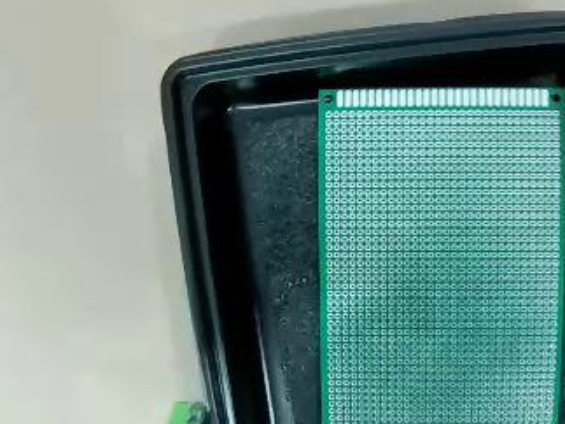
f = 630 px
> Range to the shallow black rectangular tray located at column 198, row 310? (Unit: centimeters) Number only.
20.1
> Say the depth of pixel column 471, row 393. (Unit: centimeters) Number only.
20.0
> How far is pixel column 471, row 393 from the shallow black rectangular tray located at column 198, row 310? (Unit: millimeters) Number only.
95
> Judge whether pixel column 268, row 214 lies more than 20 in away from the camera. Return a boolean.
false
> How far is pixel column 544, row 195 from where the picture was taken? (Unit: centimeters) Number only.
19.0
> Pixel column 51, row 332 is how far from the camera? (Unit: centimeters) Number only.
25.1
